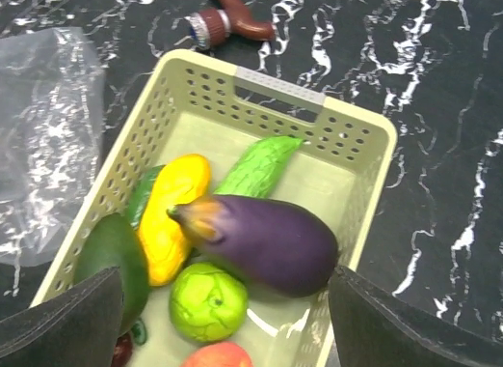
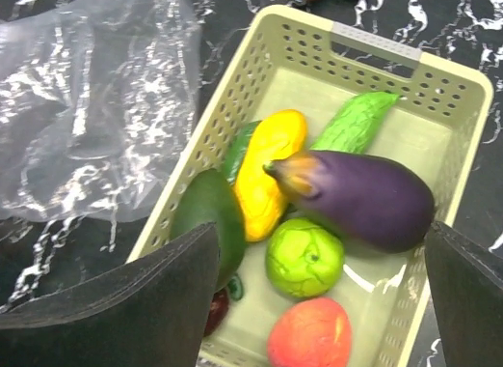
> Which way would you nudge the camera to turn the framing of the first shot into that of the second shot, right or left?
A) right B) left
B
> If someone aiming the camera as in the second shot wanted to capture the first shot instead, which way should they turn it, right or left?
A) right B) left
A
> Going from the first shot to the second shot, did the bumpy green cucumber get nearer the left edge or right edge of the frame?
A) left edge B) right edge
B
